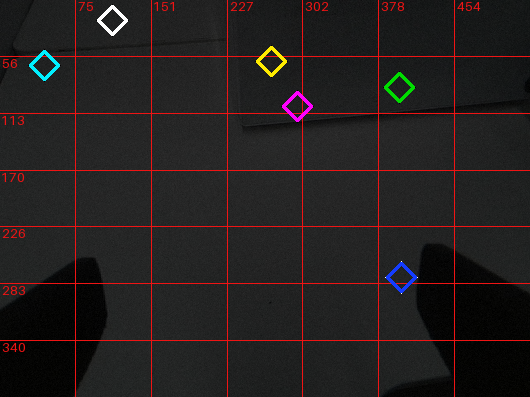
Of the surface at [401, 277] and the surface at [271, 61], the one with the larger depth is the surface at [271, 61].
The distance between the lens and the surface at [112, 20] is 74.9 centimetres.
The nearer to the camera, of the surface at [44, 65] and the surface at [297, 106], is the surface at [297, 106].
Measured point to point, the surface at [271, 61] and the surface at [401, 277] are 26.6 centimetres apart.
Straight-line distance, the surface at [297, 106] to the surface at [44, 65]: 42.4 centimetres.
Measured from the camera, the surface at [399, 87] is 51.8 centimetres away.
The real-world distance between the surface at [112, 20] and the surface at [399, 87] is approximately 53.1 centimetres.
